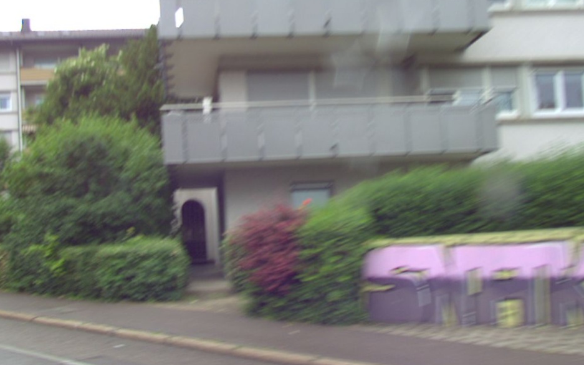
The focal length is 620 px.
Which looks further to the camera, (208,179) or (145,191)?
(208,179)

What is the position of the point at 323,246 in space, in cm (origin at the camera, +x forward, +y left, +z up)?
(942, -45, -94)

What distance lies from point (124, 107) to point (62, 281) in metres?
14.1

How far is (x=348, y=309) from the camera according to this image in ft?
30.1

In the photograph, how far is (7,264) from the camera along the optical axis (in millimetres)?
14051

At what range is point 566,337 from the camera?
800 centimetres

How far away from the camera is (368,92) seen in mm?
16515

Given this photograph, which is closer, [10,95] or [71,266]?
[71,266]

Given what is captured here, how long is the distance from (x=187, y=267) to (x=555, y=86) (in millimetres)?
14555

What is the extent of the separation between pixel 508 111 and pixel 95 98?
1741 cm

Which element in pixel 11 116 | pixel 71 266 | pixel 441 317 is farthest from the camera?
pixel 11 116

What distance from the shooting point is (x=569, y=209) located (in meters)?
8.90

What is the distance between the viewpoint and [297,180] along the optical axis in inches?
622

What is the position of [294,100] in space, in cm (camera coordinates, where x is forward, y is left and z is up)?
(1612, -3, 203)

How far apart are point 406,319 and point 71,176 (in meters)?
7.96

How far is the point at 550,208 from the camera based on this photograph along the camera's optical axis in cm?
906

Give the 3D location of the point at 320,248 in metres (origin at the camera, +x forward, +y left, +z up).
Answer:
(9.45, -0.41, -0.97)

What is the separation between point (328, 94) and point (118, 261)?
7195 mm

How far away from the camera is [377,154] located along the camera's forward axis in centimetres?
1472

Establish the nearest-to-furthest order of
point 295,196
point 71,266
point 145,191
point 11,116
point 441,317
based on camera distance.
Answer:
point 441,317
point 71,266
point 145,191
point 295,196
point 11,116

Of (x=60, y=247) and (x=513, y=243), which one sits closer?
(x=513, y=243)

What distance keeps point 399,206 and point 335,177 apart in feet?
19.1

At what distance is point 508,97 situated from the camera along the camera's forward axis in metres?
17.3
